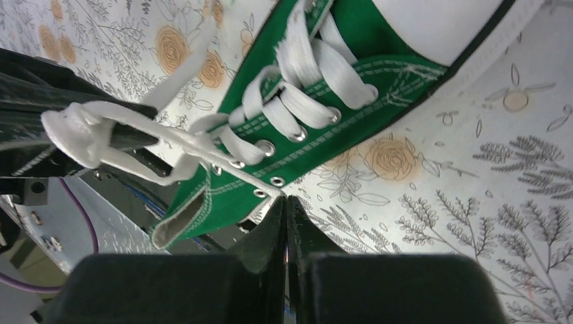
hey which is further back, the surface at (169, 34) or the surface at (21, 120)
surface at (169, 34)

hey which is further back, the surface at (281, 111) or the surface at (424, 115)
surface at (424, 115)

hey which is further back, the surface at (305, 158) or the surface at (280, 73)
surface at (305, 158)

For this image, determine the depth of the surface at (192, 138). I need it in centimetres. Leave out the unit.
12.9

